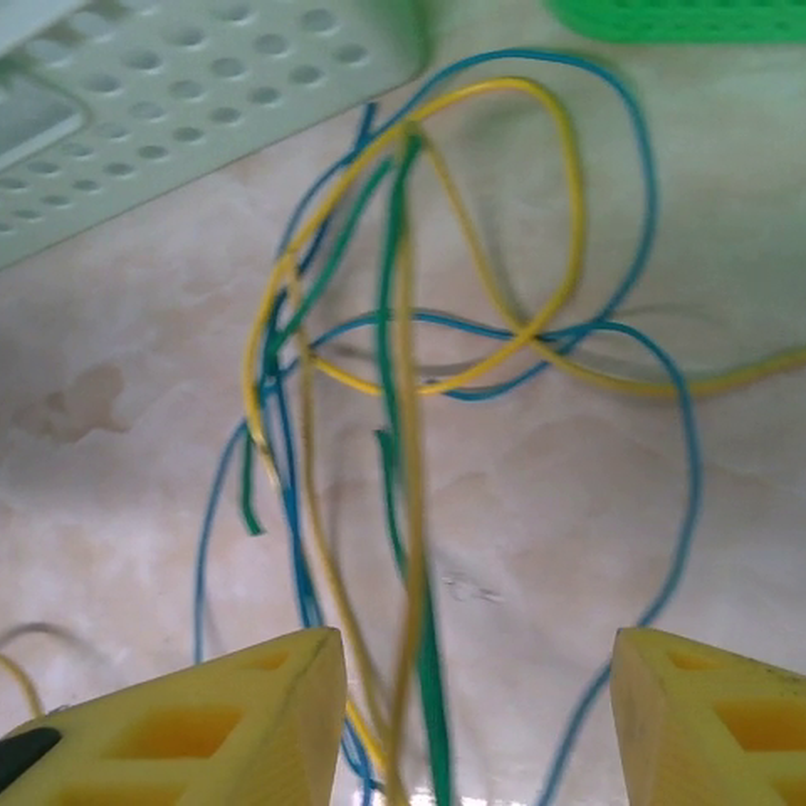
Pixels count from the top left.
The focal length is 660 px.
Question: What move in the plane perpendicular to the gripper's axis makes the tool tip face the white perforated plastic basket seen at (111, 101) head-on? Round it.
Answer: 10 centimeters to the left, 7 centimeters up

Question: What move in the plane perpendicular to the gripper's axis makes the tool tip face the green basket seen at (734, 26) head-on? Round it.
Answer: 6 centimeters to the right, 9 centimeters up

